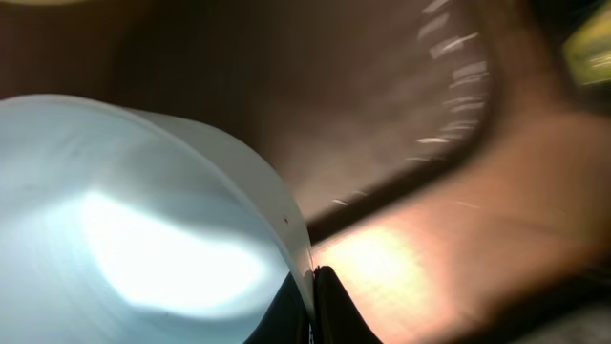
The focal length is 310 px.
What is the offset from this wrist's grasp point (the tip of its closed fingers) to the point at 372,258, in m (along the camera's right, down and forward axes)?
(0.039, 0.017, 0.087)

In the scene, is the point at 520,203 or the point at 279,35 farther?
the point at 520,203

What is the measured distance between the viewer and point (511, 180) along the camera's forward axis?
0.170 metres

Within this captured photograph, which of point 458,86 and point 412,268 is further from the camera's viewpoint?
point 412,268

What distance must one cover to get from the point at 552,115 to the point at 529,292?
0.108 metres

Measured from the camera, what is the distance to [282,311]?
0.215ft

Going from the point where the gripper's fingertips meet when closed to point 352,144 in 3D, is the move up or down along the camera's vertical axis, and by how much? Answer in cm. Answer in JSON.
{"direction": "up", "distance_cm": 4.8}

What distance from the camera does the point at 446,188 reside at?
171 millimetres

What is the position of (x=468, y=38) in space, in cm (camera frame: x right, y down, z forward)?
(7.9, -6.6, 15.2)

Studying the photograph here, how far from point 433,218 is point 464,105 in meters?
0.063

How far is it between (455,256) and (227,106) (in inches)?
6.10

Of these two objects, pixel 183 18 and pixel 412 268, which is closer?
pixel 183 18

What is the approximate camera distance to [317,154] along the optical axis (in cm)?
16.6

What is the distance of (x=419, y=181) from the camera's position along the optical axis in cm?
17.0

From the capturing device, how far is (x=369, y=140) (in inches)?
6.47

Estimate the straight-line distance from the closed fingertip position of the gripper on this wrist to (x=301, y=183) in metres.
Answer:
0.080

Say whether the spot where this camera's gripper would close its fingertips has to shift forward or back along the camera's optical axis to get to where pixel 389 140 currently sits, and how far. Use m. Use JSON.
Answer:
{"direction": "forward", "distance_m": 0.069}

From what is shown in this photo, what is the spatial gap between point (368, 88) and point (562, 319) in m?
0.190

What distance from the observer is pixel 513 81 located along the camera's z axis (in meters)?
0.157

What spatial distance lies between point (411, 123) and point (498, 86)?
0.155ft

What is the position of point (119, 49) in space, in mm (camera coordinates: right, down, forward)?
(-94, -62, 154)

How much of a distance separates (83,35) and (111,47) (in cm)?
1.4

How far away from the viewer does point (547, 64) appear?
155 millimetres

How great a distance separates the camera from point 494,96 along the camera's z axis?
15.9 cm

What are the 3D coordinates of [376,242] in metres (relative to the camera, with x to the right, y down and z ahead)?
(0.040, 0.040, 0.179)
